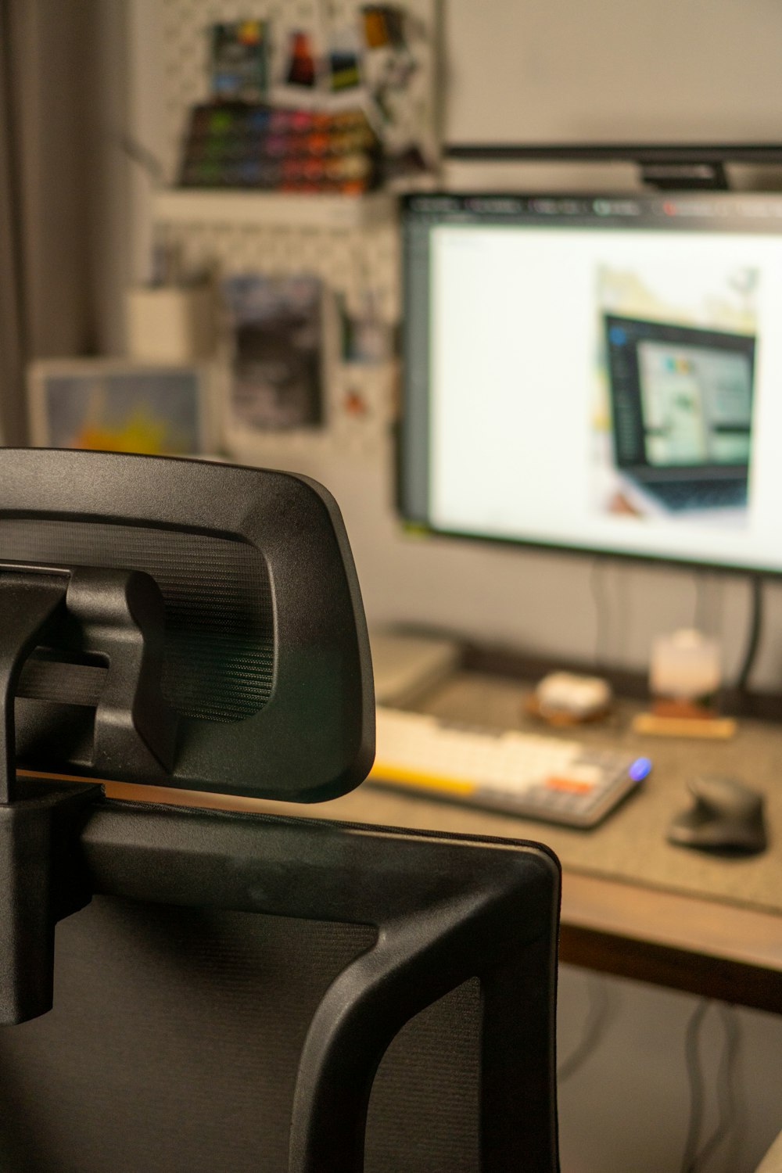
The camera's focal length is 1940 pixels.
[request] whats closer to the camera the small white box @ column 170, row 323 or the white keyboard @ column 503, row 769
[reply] It looks like the white keyboard is nearer.
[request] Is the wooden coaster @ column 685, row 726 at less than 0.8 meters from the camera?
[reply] Nope
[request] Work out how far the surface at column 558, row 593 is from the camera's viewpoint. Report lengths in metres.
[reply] It's about 1.95 meters away.
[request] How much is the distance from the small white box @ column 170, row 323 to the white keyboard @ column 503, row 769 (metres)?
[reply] Roughly 0.65 meters.
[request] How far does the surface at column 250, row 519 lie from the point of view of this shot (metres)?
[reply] It's about 1.11 meters away.
